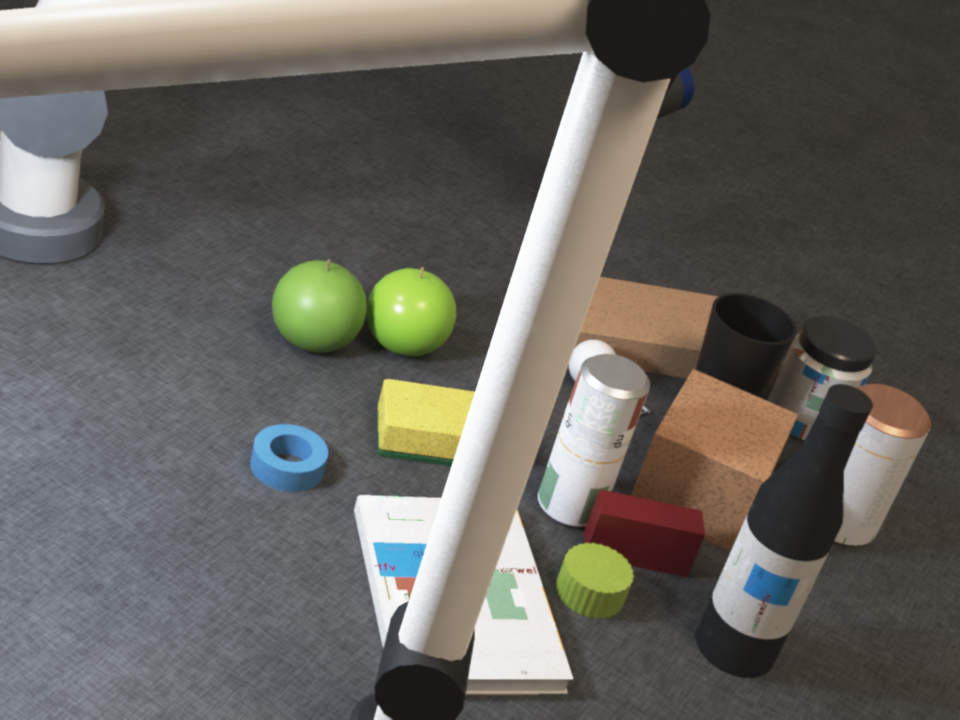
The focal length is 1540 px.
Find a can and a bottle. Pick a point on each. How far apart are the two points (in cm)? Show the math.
Can: pixel (880, 461), depth: about 119.3 cm
Bottle: pixel (783, 543), depth: about 102.7 cm
Gap in the image plane: about 11.6 cm
Depth gap = 119.3 - 102.7 = 16.6 cm
Total distance = sqrt(gap in the image plane^2 + depth gap^2) = sqrt(11.6^2 + 16.6^2) = 20.3 cm
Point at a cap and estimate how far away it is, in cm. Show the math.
Position in the image: (594, 580)
Opposite edges: (561, 568), (627, 593)
Span in the image = sqrt((627 - 561)^2 + (593 - 568)^2) = 71 px
True span: about 5.0 cm
Depth = focal length * true span / span in the image = 1540 * 5.0 / 71 = 108.5 cm
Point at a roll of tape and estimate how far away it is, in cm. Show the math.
Position in the image: (288, 470)
Opposite edges: (253, 450), (324, 466)
Span in the image = sqrt((324 - 253)^2 + (466 - 450)^2) = 73 px
True span: about 5.4 cm
Depth = focal length * true span / span in the image = 1540 * 5.4 / 73 = 113.9 cm
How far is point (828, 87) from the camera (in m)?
2.045
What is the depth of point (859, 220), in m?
1.741
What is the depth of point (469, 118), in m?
1.720
